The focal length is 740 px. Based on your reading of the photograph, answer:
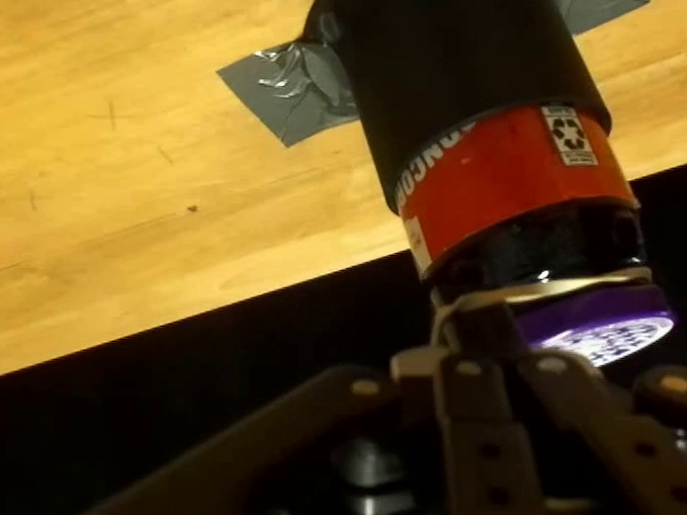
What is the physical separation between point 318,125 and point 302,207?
0.079 m

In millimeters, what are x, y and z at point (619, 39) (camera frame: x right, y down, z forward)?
(126, -99, 337)

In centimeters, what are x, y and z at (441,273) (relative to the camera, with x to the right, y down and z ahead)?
(3.0, 0.5, 22.6)

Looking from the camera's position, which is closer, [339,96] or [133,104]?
[133,104]

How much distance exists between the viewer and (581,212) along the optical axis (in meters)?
0.217

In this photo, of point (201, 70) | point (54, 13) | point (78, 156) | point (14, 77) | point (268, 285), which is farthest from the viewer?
point (268, 285)

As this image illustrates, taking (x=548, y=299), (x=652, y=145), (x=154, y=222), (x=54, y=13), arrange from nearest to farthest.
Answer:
(x=548, y=299) < (x=54, y=13) < (x=154, y=222) < (x=652, y=145)

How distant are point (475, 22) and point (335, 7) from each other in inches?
1.99

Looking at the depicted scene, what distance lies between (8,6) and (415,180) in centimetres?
13.7

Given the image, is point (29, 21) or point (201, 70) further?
point (201, 70)

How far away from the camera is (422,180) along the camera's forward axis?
0.232m

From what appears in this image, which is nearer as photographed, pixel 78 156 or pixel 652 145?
pixel 78 156

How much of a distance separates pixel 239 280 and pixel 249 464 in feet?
1.264

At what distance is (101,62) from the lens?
0.849 ft

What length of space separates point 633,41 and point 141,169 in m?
0.233

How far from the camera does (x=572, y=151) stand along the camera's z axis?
8.76 inches

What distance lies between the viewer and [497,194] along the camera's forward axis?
0.709 ft

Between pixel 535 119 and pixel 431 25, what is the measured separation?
0.150 feet

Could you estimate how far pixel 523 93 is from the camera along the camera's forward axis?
22.6 cm

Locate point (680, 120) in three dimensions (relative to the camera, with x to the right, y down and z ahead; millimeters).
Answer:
(195, -79, 431)

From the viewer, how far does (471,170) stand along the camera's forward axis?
22.1 centimetres

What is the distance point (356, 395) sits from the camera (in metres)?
0.114

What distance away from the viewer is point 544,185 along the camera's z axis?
0.215 meters
